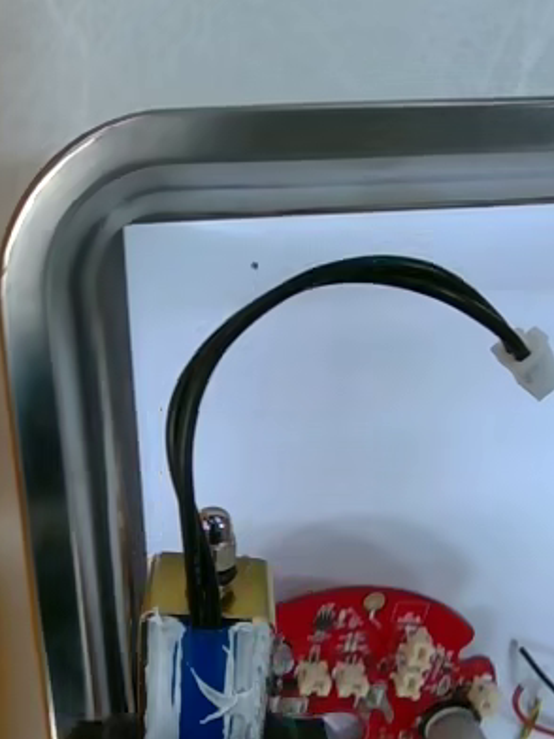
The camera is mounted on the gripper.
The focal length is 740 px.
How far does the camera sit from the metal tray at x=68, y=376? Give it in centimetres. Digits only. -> 16.8
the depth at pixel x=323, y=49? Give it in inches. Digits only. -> 7.4
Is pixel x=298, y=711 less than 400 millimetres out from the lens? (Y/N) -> Y
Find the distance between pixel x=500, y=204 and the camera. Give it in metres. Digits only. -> 0.205
